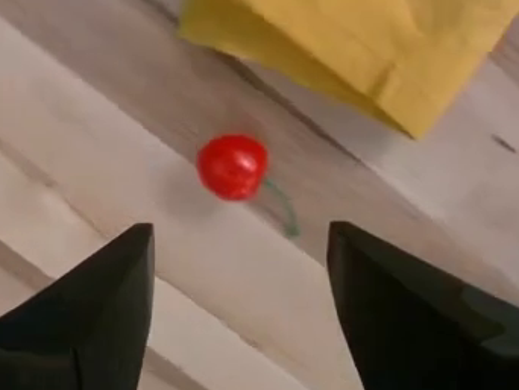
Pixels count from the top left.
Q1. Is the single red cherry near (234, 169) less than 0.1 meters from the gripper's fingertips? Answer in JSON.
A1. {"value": true}

